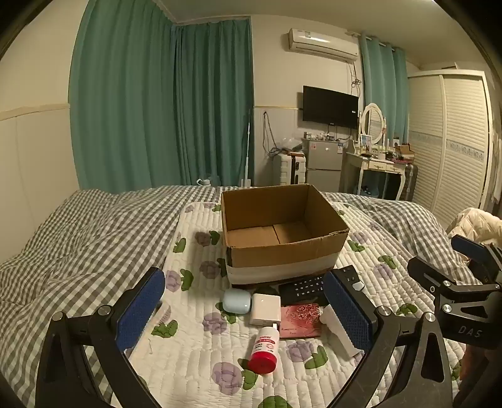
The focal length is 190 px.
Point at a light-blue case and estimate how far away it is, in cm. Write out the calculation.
Location: (237, 300)
Edge pixels: (222, 299), (251, 303)
Apparent size = √((251 − 222)² + (303 − 299)²) = 29 px
Actual size ≈ 4.8 cm
Distance from the camera = focal length × actual size / apparent size = 190 × 4.8 / 29 = 31.4 cm
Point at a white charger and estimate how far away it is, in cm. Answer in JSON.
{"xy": [266, 309], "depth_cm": 28.7}
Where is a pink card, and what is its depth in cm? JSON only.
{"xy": [301, 319], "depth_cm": 27.9}
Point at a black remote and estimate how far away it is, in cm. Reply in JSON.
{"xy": [303, 287], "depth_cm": 31.9}
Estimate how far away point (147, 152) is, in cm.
141.5
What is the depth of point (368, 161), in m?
1.666
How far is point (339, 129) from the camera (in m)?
1.946
